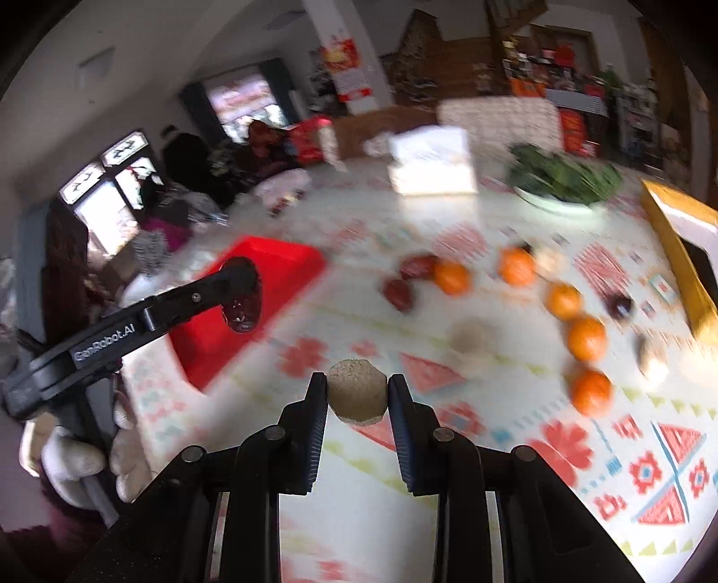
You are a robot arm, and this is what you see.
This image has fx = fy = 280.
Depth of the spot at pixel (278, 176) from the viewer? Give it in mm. about 995 mm
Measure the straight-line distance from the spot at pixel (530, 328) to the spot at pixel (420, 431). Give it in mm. about 187 mm
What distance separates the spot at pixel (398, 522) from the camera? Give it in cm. about 14 cm
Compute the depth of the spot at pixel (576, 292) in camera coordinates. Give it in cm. about 18 cm
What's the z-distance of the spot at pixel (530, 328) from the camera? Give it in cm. about 21 cm
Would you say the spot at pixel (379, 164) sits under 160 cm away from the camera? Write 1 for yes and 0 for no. 1
